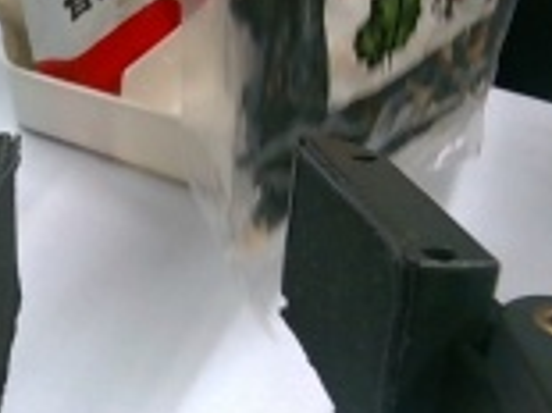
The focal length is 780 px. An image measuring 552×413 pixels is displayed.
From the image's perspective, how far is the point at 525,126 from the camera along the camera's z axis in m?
0.58

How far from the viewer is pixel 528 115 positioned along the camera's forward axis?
0.59m

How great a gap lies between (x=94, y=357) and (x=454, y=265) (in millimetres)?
293

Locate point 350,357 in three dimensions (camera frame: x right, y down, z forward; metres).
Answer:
(0.008, 0.018, 0.096)

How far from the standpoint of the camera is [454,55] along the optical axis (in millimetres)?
306

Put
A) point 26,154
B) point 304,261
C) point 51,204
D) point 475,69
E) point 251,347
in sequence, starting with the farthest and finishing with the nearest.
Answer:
1. point 26,154
2. point 51,204
3. point 251,347
4. point 475,69
5. point 304,261

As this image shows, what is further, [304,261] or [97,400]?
[97,400]

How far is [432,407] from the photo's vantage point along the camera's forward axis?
90 millimetres

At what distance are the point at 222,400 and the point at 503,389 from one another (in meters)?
0.28

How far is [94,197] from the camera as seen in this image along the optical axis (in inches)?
17.41

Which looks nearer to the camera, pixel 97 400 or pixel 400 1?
pixel 400 1

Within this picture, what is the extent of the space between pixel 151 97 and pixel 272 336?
17.6 centimetres

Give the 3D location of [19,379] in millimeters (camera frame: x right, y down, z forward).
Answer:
(-115, 78, 333)

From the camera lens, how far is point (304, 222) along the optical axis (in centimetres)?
11.1

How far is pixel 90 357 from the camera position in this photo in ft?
1.15

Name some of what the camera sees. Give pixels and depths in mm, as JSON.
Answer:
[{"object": "white tray", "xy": [101, 129], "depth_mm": 450}]

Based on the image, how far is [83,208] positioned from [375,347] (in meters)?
0.36

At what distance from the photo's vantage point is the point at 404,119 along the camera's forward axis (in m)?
0.30
